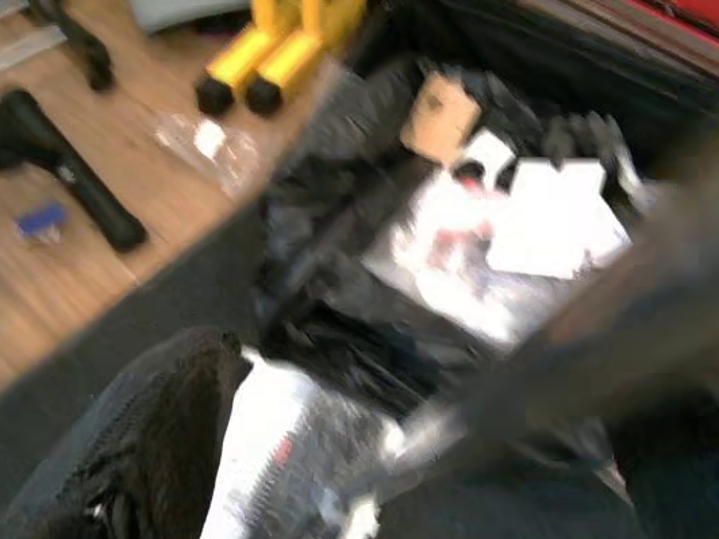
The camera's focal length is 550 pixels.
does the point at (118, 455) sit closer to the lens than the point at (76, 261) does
yep

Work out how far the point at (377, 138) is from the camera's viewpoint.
roughly 64.6 cm

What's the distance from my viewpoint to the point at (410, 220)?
roughly 63.2 cm

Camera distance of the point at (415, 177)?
roughly 65.9 cm

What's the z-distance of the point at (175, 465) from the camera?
roughly 7.6 cm

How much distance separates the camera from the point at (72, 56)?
roughly 97.8 cm

